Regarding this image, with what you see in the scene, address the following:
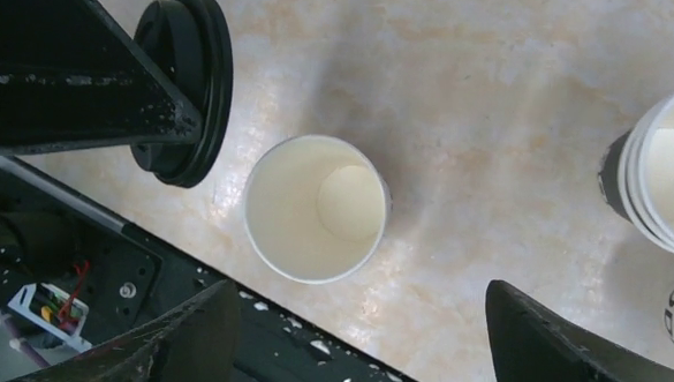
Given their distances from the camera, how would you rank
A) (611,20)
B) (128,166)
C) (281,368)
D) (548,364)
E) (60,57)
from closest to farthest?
1. (548,364)
2. (60,57)
3. (611,20)
4. (281,368)
5. (128,166)

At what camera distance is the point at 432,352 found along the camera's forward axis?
1.271 ft

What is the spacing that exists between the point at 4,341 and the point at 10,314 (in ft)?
0.09

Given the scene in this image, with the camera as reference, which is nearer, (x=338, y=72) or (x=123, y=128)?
(x=123, y=128)

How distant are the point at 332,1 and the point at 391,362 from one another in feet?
0.96

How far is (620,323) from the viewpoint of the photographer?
349 millimetres

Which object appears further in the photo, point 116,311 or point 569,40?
point 116,311

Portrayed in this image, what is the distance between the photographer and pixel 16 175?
48.9 cm

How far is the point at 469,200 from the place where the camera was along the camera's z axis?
37.9cm

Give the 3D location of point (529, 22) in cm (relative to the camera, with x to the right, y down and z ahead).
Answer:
(14.3, -12.5, 36.6)

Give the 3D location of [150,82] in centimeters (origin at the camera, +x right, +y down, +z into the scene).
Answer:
(-7.0, -4.1, 19.7)

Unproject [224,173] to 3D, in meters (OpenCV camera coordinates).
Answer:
(-0.095, -0.014, 0.434)

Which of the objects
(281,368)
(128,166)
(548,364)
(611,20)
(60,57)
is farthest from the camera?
(128,166)

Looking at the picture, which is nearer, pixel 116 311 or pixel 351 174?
pixel 351 174

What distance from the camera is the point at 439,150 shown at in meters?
0.39

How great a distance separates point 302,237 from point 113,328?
21.8cm

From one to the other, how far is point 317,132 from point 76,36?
24.8 centimetres

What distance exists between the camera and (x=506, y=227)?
37.2 centimetres

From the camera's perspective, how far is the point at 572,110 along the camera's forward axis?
35.8 centimetres

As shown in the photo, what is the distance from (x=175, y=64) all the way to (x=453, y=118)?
229 mm

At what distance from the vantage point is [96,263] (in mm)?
457

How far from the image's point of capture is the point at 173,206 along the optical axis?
1.467ft

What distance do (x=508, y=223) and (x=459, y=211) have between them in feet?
0.13
